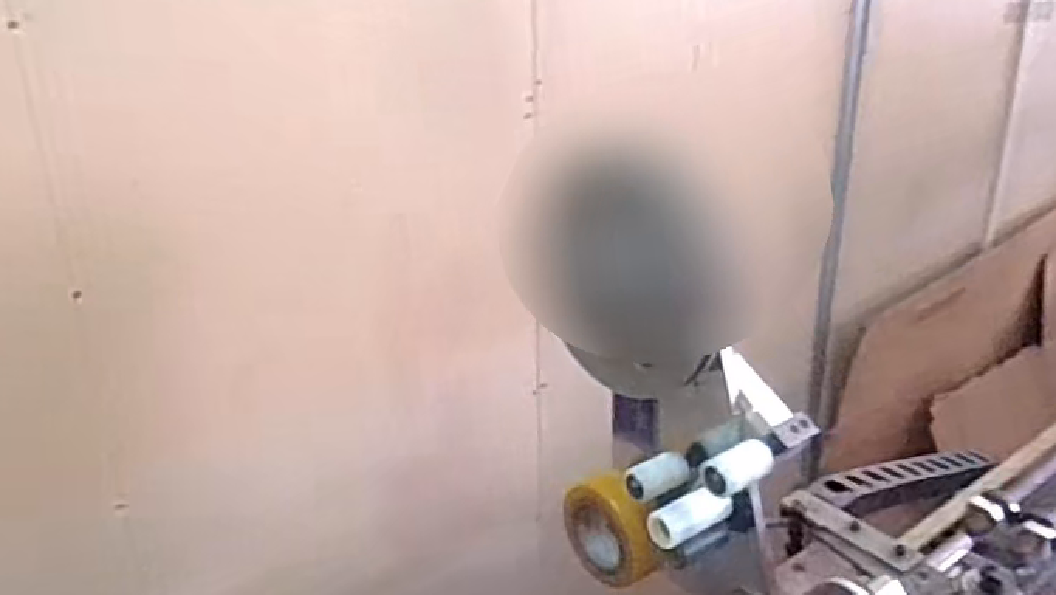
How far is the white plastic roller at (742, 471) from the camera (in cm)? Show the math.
Opposite edges: (704, 485), (771, 449)
True span: about 6.6 cm
Span in the image = sqrt((771 - 704)^2 + (485 - 449)^2) = 76 px
Focal length: about 900 px
Depth = focal length * true span / span in the image = 900 * 6.6 / 76 = 78.2 cm
